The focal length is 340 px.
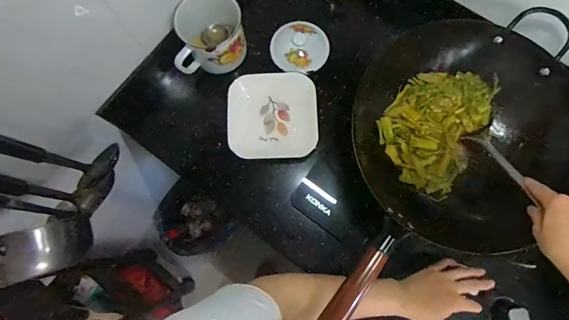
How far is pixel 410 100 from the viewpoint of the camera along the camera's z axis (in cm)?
58.8

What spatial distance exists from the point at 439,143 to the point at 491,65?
6.43 inches

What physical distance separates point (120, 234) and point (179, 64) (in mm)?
503

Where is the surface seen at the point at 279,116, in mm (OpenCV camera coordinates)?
(-10, -90, 701)

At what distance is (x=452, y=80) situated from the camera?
0.590 m

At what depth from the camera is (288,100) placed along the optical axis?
70.0cm

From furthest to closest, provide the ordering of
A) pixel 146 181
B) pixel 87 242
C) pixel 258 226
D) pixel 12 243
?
pixel 146 181
pixel 258 226
pixel 87 242
pixel 12 243

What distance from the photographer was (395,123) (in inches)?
23.00

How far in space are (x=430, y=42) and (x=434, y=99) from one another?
123 millimetres

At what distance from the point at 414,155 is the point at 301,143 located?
0.214 m

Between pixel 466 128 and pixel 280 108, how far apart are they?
0.343 meters

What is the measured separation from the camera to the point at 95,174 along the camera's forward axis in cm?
55.9

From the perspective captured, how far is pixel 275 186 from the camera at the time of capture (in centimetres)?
67.8

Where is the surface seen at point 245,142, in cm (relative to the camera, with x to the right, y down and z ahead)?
(-7.7, -3.6, 68.5)

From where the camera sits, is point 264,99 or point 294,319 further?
point 264,99

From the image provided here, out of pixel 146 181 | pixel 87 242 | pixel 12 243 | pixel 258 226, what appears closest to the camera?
pixel 12 243

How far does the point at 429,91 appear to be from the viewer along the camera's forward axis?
1.918 ft

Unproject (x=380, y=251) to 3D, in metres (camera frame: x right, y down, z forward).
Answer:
(0.133, 0.125, 0.482)

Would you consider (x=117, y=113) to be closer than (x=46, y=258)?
No

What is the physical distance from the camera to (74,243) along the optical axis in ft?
1.766

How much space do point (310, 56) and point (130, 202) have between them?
0.581m

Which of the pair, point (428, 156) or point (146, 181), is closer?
point (428, 156)

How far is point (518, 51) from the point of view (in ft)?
1.859
